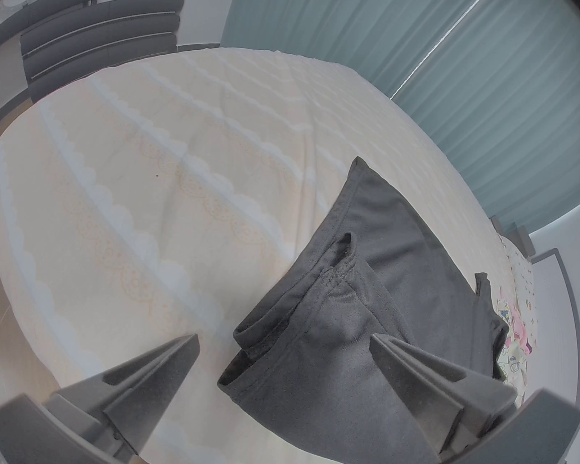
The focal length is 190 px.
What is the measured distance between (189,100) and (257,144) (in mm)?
114

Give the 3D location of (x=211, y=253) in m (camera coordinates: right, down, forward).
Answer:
(-0.053, 0.014, 0.119)

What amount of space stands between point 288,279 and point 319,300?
26mm

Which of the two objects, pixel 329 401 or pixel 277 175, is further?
pixel 277 175

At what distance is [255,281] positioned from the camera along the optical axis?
0.122 metres

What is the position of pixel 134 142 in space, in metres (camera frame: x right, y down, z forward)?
(-0.140, -0.085, 0.131)

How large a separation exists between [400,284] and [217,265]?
7.04 inches

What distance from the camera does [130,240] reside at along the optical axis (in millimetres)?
98

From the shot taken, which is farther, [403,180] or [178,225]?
[403,180]

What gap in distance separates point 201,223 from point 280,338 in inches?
3.68

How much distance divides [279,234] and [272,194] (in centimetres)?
4.0

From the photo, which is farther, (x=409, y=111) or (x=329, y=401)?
(x=409, y=111)

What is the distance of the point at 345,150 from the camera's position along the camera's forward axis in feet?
0.865

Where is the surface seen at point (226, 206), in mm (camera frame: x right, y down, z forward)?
(-49, -20, 140)

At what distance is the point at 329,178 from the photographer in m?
0.212

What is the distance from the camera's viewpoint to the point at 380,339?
79 mm

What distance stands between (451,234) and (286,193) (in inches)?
15.61

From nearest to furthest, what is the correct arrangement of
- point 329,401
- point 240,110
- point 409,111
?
point 329,401, point 240,110, point 409,111

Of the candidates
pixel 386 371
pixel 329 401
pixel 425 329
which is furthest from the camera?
pixel 425 329

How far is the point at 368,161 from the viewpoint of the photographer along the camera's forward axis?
0.919ft

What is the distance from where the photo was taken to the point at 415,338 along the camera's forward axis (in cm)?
15.3

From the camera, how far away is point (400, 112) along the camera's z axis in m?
0.789

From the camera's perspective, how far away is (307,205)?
0.562 feet
